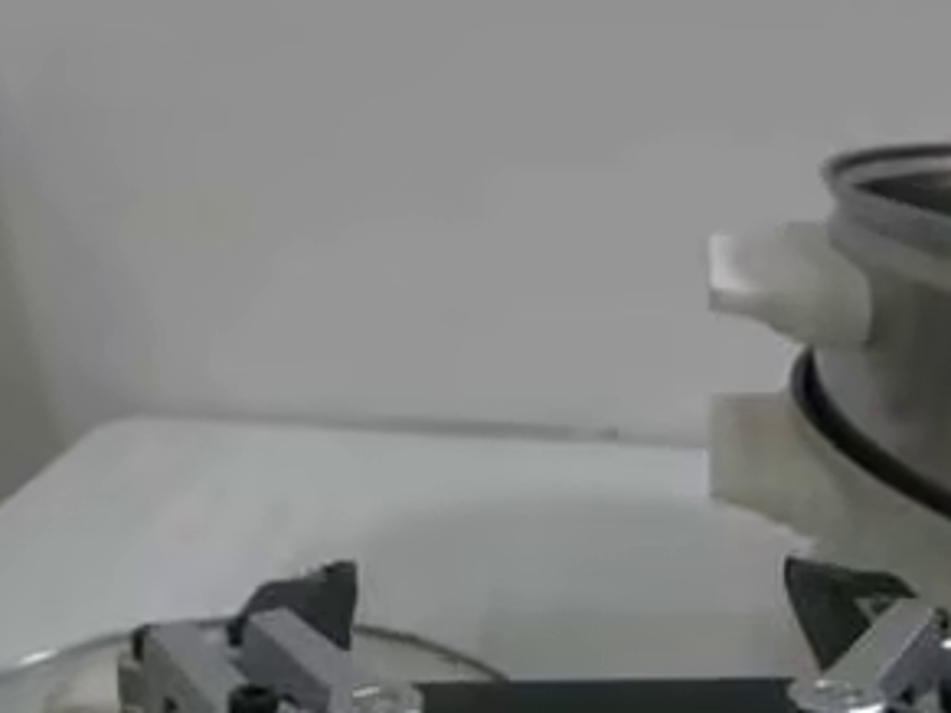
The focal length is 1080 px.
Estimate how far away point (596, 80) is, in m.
0.660
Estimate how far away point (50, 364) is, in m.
0.751
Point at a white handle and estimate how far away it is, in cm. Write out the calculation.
Location: (782, 276)
Edge pixels: (710, 284), (867, 284)
Size in pixels = 867 - 710 = 157 px
Physical size ~ 4.5 cm
Distance from the camera = focal length * physical size / size in pixels = 1080 * 4.5 / 157 = 31.0 cm
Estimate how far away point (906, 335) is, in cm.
28.2
